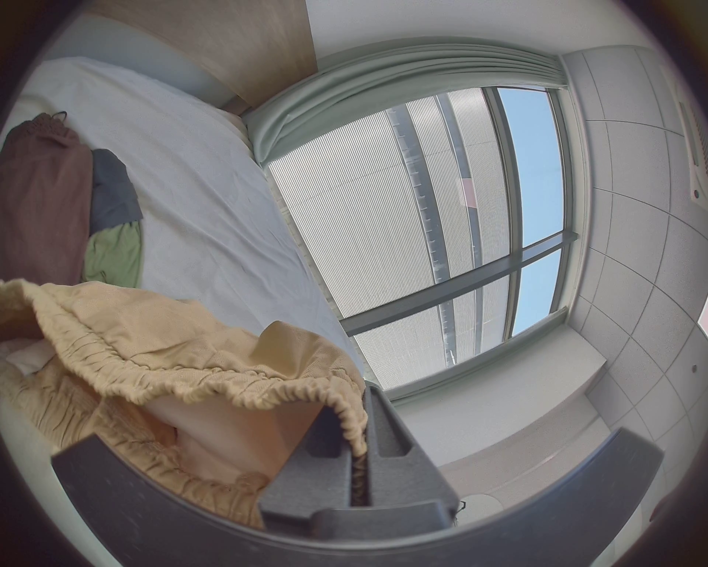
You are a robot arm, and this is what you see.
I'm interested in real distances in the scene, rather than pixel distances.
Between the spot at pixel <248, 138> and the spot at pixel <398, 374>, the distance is 2.2 meters.
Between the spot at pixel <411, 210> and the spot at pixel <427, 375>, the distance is 1.6 meters.
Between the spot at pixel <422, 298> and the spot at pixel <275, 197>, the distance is 1.3 meters.
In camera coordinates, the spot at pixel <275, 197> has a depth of 1.0 meters.
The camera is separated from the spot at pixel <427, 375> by 1.8 meters.
